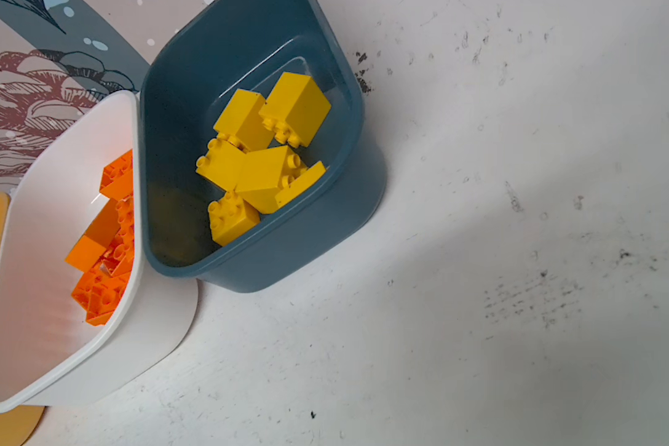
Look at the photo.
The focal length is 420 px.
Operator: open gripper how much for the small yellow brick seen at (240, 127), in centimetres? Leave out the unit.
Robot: 4.2
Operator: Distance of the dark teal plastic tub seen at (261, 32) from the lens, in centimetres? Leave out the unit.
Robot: 37.6
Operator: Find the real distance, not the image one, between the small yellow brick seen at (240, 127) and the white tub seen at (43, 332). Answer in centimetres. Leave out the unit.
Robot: 23.2
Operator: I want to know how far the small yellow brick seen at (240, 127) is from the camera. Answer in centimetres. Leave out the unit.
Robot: 32.3
